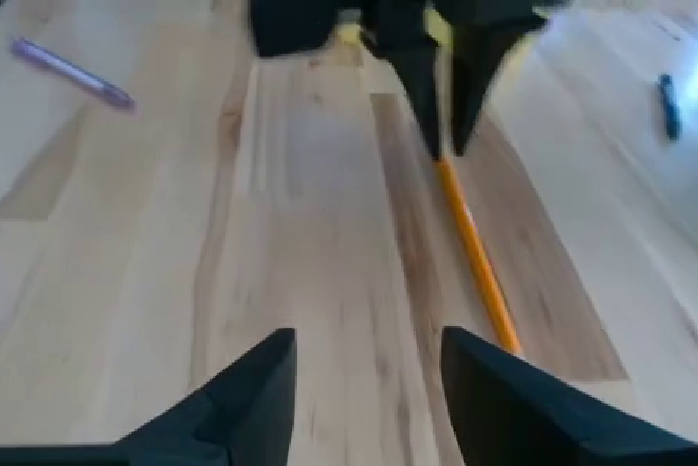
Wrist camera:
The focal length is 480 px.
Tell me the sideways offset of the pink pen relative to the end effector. 23.1 cm left.
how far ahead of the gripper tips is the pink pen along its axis 28.8 cm.
